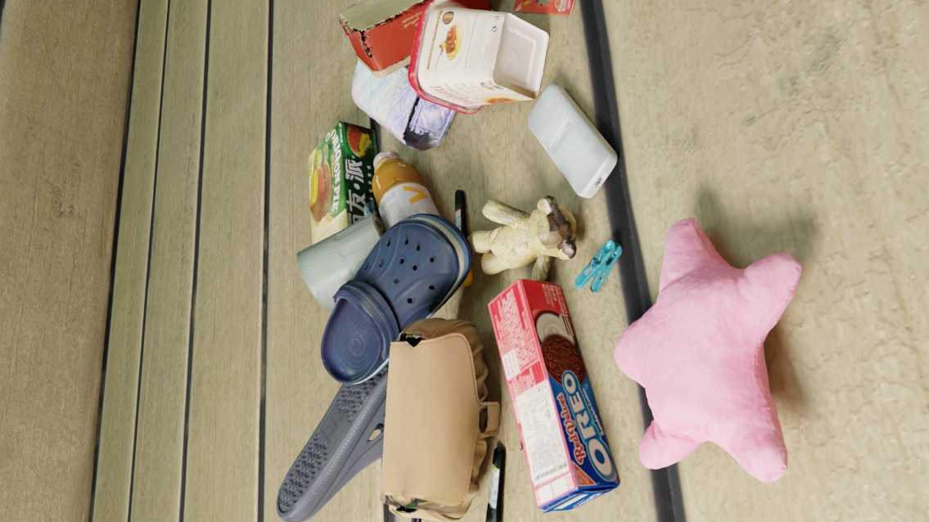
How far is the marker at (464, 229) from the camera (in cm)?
88.6
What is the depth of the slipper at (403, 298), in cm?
83.2
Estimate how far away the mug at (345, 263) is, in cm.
93.1
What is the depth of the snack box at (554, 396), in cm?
69.6
